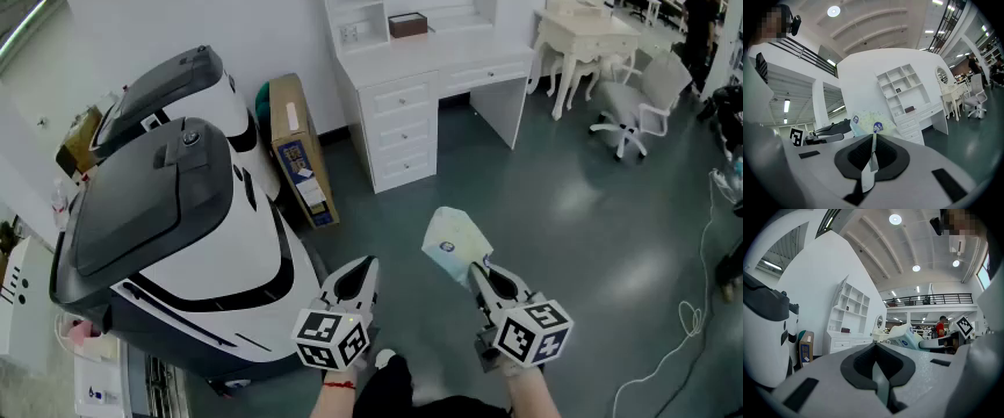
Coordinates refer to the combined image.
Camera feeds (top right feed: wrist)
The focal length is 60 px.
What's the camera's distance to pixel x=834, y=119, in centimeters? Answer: 385 cm.
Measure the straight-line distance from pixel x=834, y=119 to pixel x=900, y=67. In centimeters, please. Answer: My estimate is 476 cm.
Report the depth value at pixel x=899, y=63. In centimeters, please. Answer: About 161 cm.
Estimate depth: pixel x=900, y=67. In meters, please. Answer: About 1.41 m.
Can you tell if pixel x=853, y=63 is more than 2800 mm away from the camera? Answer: no
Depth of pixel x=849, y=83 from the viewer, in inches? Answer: Depth: 80 in.
